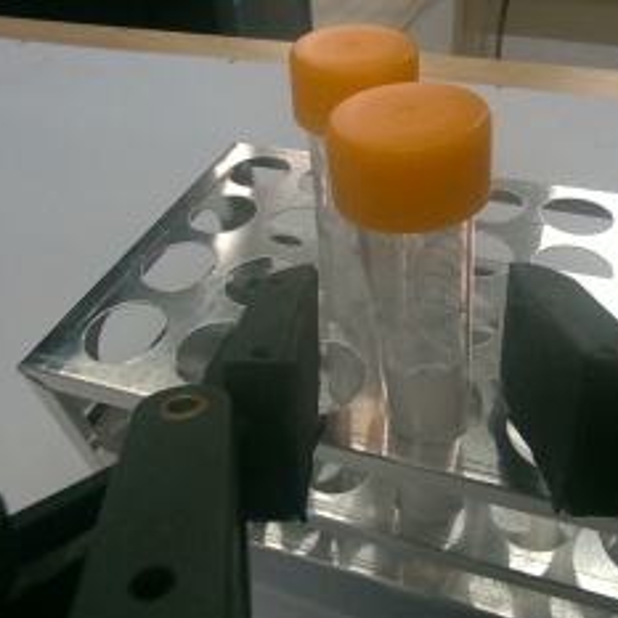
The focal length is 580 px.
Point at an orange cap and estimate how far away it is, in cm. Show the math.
Position in the image: (348, 59)
Edge pixels: (292, 97), (402, 32)
Size in the image = √((402 − 292)² + (97 − 32)²) = 128 px
True size ≈ 2.0 cm
Distance from the camera = focal length × true size / size in the image = 580 × 2.0 / 128 = 9.1 cm
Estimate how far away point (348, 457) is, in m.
0.095
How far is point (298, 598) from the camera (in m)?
0.156
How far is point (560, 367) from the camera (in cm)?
7.9
